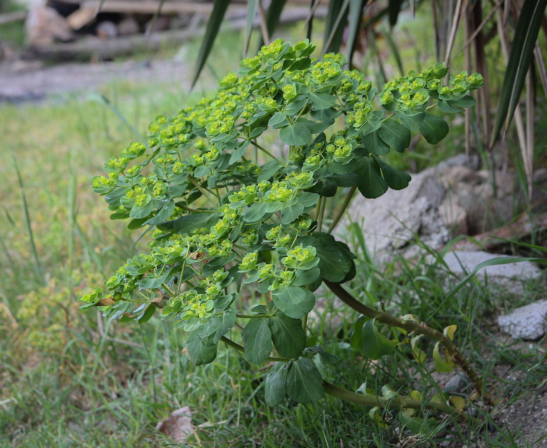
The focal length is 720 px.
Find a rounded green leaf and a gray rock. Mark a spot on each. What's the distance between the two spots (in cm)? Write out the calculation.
Rounded green leaf: at (304, 381), depth: about 36.2 cm
Gray rock: at (400, 218), depth: about 55.9 cm
Gap across the image: about 11.8 cm
Depth gap = 55.9 - 36.2 = 19.7 cm
Distance = sqrt(gap across the image^2 + depth gap^2) = sqrt(11.8^2 + 19.7^2) = 23.0 cm
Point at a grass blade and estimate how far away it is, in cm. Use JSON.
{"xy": [28, 221], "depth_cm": 52.5}
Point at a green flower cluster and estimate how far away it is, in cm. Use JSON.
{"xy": [261, 195], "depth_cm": 35.9}
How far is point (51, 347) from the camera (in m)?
0.540
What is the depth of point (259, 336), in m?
0.344
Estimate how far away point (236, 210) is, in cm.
35.4
